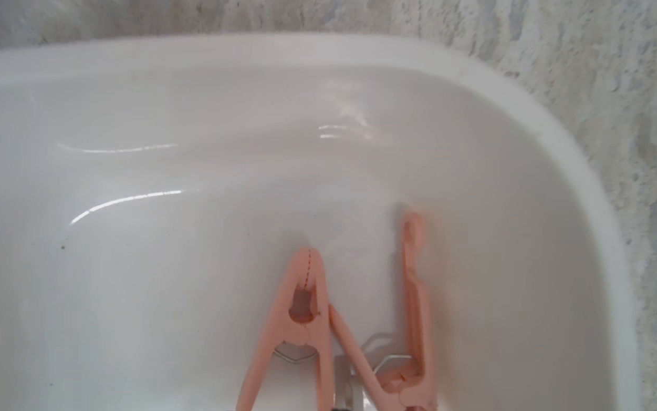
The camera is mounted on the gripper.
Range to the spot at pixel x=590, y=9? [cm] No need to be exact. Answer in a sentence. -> The spot at pixel x=590, y=9 appears at a camera distance of 16 cm.
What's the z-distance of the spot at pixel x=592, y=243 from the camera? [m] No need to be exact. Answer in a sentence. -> The spot at pixel x=592, y=243 has a depth from the camera of 0.08 m.
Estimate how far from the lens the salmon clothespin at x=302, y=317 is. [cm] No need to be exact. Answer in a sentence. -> The range from the camera to the salmon clothespin at x=302, y=317 is 12 cm.
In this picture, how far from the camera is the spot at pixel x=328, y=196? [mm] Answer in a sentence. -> Along the camera's viewing axis, the spot at pixel x=328, y=196 is 127 mm out.
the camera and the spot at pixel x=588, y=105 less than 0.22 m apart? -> Yes
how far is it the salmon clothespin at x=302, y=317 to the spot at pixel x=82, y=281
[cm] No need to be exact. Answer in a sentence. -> The distance separating the salmon clothespin at x=302, y=317 and the spot at pixel x=82, y=281 is roughly 8 cm.
